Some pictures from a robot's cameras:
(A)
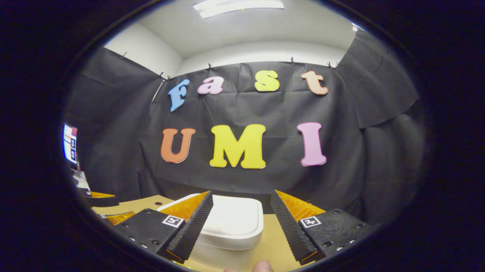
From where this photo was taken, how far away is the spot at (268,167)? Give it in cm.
66.2 cm
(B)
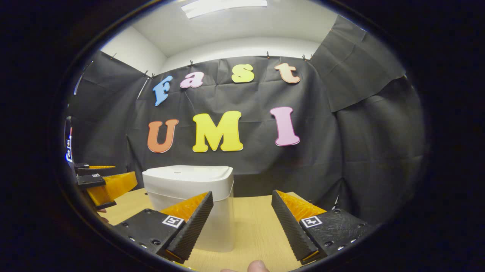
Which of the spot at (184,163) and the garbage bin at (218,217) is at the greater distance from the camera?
the spot at (184,163)
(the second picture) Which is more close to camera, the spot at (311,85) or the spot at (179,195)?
the spot at (179,195)
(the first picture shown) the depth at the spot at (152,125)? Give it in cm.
82.6 cm
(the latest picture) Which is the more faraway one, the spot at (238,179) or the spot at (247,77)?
the spot at (247,77)
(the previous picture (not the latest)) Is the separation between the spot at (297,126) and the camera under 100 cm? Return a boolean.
true
